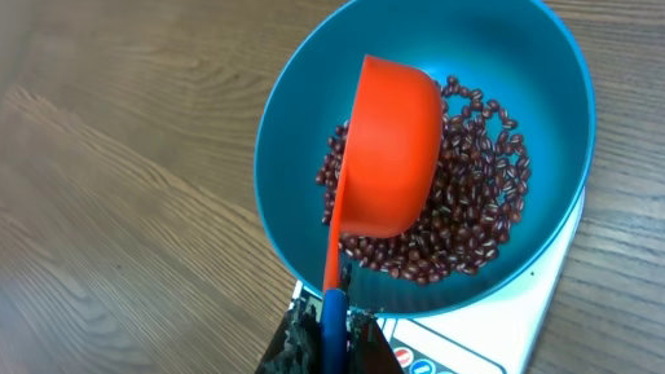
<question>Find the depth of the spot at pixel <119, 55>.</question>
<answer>about 55.6 centimetres</answer>
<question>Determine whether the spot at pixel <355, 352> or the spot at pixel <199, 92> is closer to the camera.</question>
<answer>the spot at pixel <355, 352></answer>
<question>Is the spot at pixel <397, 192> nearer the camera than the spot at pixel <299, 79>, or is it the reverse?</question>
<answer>the spot at pixel <397, 192></answer>
